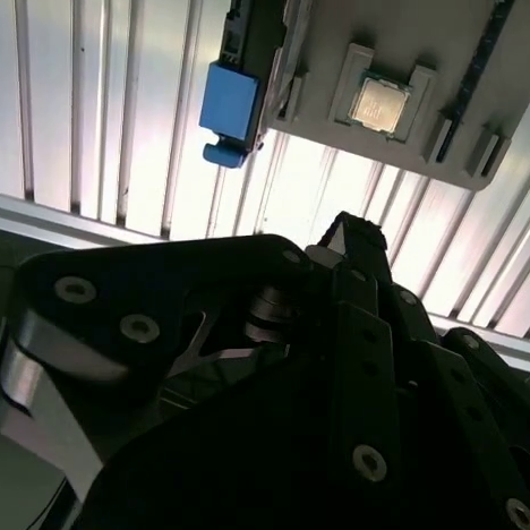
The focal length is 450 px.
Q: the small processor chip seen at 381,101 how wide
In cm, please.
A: Close to 3 cm.
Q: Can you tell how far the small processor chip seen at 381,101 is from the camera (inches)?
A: Maybe 12 in.
